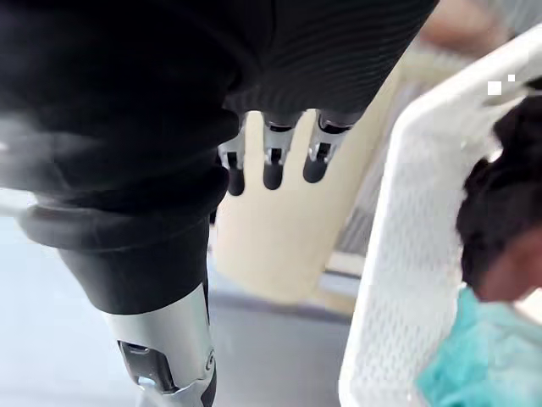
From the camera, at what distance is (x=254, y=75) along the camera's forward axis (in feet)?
0.215

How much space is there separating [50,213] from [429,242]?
1.164ft

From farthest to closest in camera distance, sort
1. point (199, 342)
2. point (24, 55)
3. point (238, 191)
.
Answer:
point (238, 191), point (199, 342), point (24, 55)

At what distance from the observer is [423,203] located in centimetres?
29.9

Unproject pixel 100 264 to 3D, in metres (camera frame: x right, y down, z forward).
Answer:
(-0.039, 0.012, 0.061)

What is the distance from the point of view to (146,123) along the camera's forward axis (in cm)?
4.7

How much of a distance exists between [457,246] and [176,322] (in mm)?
352

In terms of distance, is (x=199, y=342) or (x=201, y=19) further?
(x=199, y=342)

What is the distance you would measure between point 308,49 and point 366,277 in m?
0.290

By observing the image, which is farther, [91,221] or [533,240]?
[533,240]

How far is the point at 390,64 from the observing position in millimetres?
75

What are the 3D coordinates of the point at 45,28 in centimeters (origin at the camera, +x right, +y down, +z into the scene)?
(-3.2, -2.7, 3.6)

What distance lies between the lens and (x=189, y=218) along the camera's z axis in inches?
2.45

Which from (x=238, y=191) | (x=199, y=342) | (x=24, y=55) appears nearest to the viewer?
(x=24, y=55)

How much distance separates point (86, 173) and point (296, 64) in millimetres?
56

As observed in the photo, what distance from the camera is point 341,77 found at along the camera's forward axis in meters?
0.077

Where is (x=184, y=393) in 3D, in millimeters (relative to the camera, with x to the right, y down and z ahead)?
(-26, 59, 84)

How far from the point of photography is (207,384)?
93 mm

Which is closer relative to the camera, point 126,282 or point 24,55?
point 24,55

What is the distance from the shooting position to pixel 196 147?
0.056 metres

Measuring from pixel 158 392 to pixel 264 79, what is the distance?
0.099 meters

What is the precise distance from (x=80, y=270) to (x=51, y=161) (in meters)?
0.029

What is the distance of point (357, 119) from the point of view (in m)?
0.113
